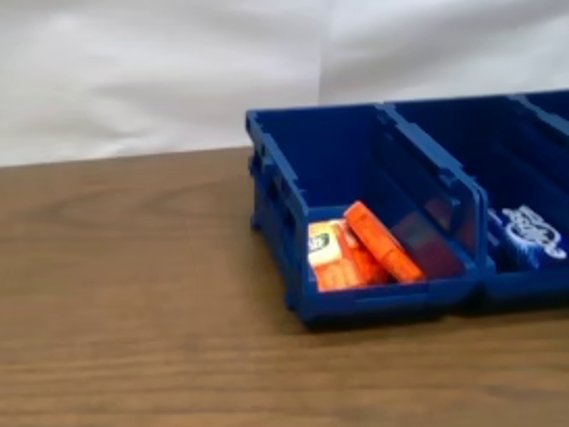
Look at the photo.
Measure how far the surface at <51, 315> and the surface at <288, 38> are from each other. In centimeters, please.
around 32.6 cm
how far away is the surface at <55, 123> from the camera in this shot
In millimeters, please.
around 580 mm
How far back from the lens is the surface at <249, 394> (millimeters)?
around 349 mm
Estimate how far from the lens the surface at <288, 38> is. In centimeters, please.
around 59.8 cm
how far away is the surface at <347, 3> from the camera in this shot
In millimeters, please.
around 598 mm
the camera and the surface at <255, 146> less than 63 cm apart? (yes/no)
yes
